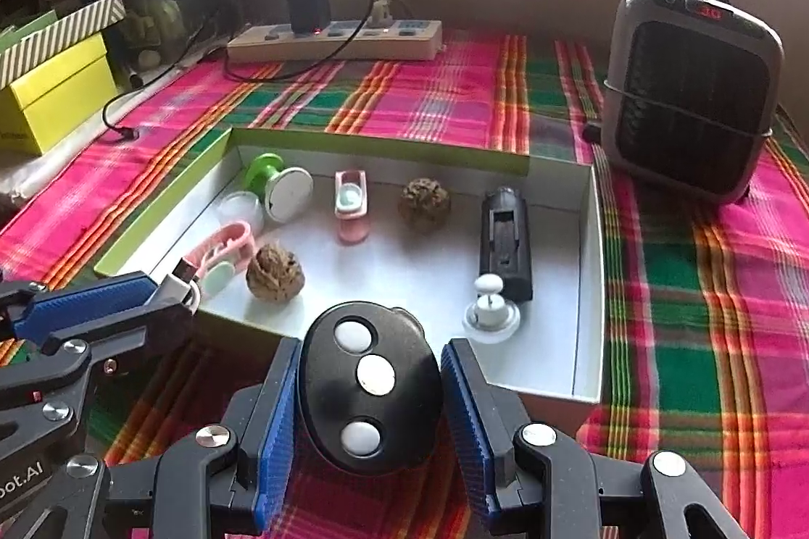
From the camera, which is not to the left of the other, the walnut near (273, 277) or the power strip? the power strip
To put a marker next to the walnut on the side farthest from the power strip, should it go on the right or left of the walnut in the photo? left
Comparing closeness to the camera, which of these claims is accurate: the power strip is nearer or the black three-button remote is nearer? the black three-button remote is nearer
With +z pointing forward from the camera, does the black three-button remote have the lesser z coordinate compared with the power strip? yes
